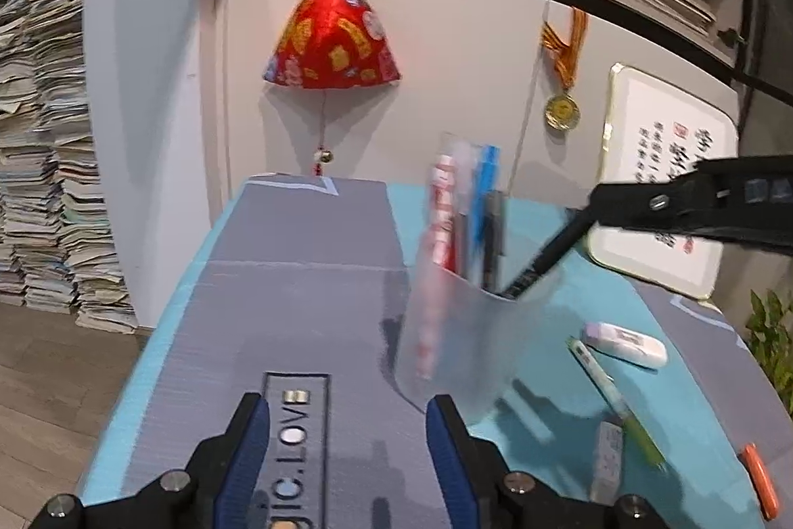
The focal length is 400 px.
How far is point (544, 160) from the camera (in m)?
0.646
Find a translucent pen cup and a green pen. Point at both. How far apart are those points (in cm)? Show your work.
Translucent pen cup: at (462, 340), depth ~ 18.4 cm
Green pen: at (579, 349), depth ~ 26.7 cm
Offset across the image ~ 11.9 cm
Depth offset = 26.7 - 18.4 = 8.3 cm
Distance = sqrt(offset across the image**2 + depth offset**2) = sqrt(11.9**2 + 8.3**2) = 14.5 cm
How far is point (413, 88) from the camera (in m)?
0.587
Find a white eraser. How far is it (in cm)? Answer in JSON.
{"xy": [611, 340], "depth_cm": 26.8}
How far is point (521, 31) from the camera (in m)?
0.505
